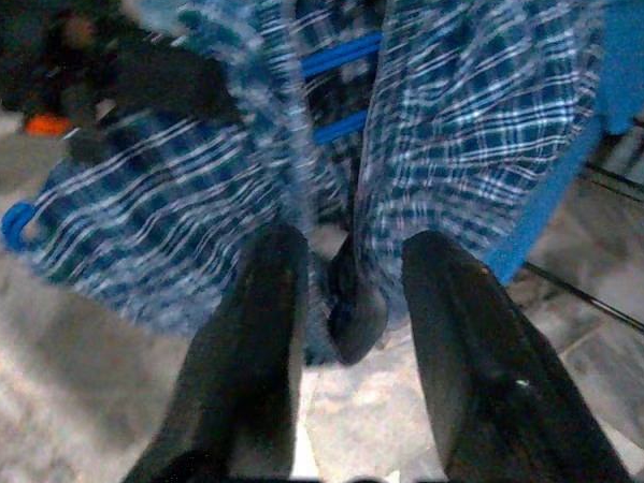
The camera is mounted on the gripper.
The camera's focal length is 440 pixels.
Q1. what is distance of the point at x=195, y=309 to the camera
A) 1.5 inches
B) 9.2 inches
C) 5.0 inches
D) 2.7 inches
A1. B

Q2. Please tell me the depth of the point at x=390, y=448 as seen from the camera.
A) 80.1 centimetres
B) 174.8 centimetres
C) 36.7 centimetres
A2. A

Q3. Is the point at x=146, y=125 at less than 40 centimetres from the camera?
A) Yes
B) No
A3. A

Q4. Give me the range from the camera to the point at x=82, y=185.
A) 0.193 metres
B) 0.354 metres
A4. A

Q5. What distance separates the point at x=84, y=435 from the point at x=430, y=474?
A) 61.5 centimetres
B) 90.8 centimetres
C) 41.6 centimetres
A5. A

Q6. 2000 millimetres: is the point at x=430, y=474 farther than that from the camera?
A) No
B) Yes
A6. A

